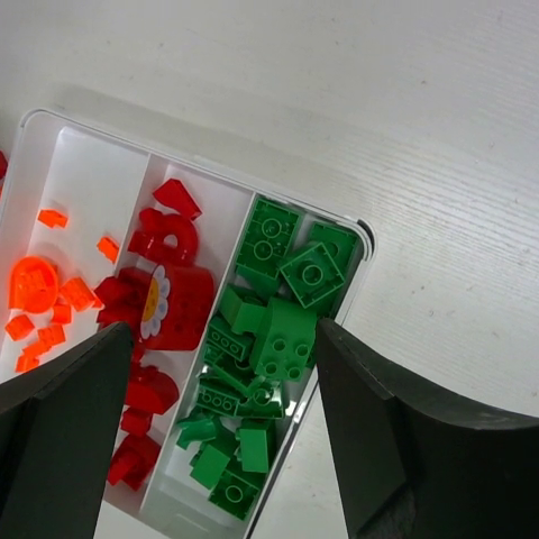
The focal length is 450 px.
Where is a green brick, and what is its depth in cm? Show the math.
Location: (311, 274)
Endpoints: (290, 287), (333, 261)
Size in the image = √((333 - 290)² + (287 - 261)²) = 50 px
Physical size ≈ 3.1 cm
Distance = focal length · physical size / size in the image = 450 · 3.1 / 50 = 27.9 cm
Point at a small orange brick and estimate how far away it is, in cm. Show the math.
Location: (76, 294)
Endpoints: (66, 282), (90, 306)
Size in the image = √((90 - 66)² + (306 - 282)²) = 34 px
Physical size ≈ 2.7 cm
Distance = focal length · physical size / size in the image = 450 · 2.7 / 34 = 35.7 cm
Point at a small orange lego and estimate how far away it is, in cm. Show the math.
Location: (52, 218)
Endpoints: (38, 218), (67, 218)
Size in the image = 67 - 38 = 29 px
Physical size ≈ 2.2 cm
Distance = focal length · physical size / size in the image = 450 · 2.2 / 29 = 34.1 cm
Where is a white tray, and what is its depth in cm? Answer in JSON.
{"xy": [70, 165], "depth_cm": 36.0}
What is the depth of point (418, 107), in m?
0.30
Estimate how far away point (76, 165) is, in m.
0.36
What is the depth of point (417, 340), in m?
0.31
